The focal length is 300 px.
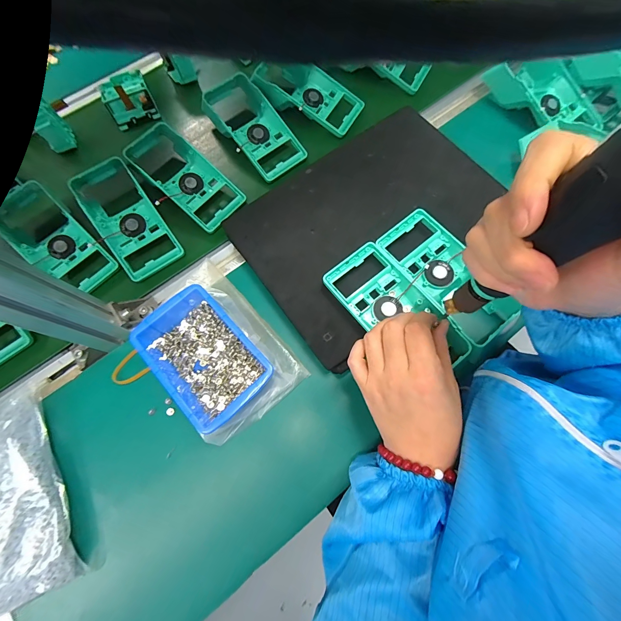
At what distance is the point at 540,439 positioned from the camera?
0.199m

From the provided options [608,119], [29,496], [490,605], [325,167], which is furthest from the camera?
[608,119]

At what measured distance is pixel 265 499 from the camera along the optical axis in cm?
35.9

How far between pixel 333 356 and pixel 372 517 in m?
0.162

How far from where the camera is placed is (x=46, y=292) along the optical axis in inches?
10.51

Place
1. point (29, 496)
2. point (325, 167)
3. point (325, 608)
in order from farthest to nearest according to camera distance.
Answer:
point (325, 167), point (29, 496), point (325, 608)

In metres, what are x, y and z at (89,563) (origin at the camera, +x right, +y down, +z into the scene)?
(-0.228, 0.262, 0.312)

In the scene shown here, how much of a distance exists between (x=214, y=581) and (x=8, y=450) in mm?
258

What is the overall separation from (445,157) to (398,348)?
1.083ft

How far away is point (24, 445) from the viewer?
0.327m

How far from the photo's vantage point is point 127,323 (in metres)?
0.370

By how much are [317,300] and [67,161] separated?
51.3 centimetres

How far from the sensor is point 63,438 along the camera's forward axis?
356mm

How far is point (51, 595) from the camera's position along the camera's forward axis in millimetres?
296

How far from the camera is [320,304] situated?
35.6cm

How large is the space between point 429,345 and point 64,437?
0.423m

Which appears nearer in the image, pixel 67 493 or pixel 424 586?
pixel 424 586

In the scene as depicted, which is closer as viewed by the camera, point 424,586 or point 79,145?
point 424,586

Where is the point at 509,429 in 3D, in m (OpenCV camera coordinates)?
(0.139, 0.083, 0.210)

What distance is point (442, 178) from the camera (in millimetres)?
424

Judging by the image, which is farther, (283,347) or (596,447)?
(283,347)

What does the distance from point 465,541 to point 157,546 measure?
1.061 feet

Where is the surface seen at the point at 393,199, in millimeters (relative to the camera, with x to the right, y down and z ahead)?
(113, -152, 410)
